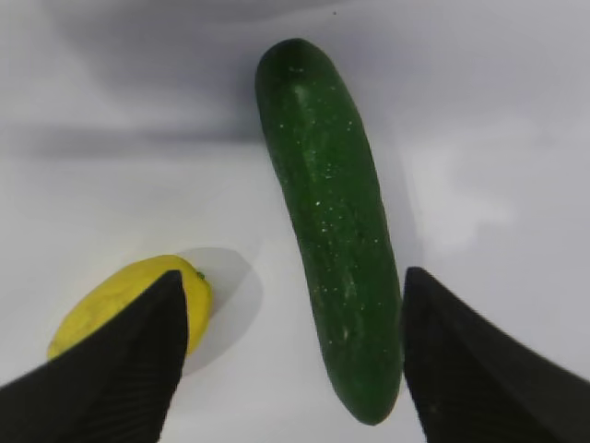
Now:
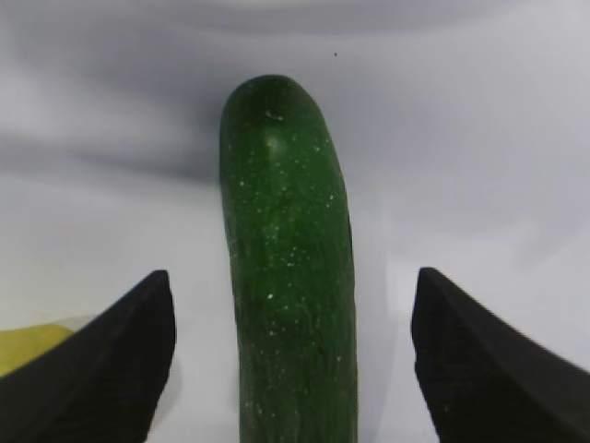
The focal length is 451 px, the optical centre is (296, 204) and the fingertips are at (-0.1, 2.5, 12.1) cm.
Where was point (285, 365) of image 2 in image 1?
[337, 250]
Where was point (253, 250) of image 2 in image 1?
[299, 172]
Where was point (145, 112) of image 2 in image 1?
[194, 91]
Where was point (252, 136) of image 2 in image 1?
[282, 88]
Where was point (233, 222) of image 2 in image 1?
[280, 157]
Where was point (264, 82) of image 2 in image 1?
[283, 47]
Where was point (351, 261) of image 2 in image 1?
[373, 168]
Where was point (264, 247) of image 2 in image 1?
[306, 168]
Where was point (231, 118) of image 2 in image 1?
[264, 79]
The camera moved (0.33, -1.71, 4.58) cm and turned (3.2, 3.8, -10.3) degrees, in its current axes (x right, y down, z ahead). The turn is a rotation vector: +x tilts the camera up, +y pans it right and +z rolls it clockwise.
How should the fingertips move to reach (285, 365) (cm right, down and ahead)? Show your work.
Match in image 1: (337, 250)
Lens distortion: small
With the camera's turn undone = (337, 250) rotated by (-3.2, -3.8, 10.3) degrees = (296, 279)
Parallax in y = 279 − 365 = -86 px
Pixels from centre = 279 − 204 = 75 px
Depth = (focal length × move down − pixels from centre × move ahead) ÷ parallax = (451 × (-1.71) − 75 × 4.58) ÷ (-86) = (-771.21 − 343.5) ÷ (-86) = -1114.71 ÷ (-86) = 13.0 cm
Right of the camera = (x − centre x) × depth ÷ focal length = (285 − 296) × 13.0 ÷ 451 = -0.3 cm
Down from the camera = (y − centre y) × depth ÷ focal length = (365 − 204) × 13.0 ÷ 451 = 4.6 cm
From the fingertips = (right, down, depth) − fingertips = (-0.3, 4.6, 13.0) − (-0.1, 2.5, 12.1) = (-0.2, 2.1, 0.9) cm
Would closing now pinch that exact spot? no
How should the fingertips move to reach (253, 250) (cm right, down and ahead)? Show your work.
Match in image 1: (299, 172)
Lens distortion: small
With the camera's turn undone = (299, 172) rotated by (-3.2, -3.8, 10.3) degrees = (273, 195)
Parallax in y = 195 − 250 = -55 px
Pixels from centre = 195 − 204 = -9 px
Depth = (focal length × move down − pixels from centre × move ahead) ÷ parallax = (451 × (-1.71) − (-9) × 4.58) ÷ (-55) = (-771.21 − (-41.22)) ÷ (-55) = -729.99 ÷ (-55) = 13.3 cm
Right of the camera = (x − centre x) × depth ÷ focal length = (253 − 296) × 13.3 ÷ 451 = -1.3 cm
Down from the camera = (y − centre y) × depth ÷ focal length = (250 − 204) × 13.3 ÷ 451 = 1.4 cm
From the fingertips = (right, down, depth) − fingertips = (-1.3, 1.4, 13.3) − (-0.1, 2.5, 12.1) = (-1.2, -1.1, 1.2) cm
Would closing now pinch that exact spot? no
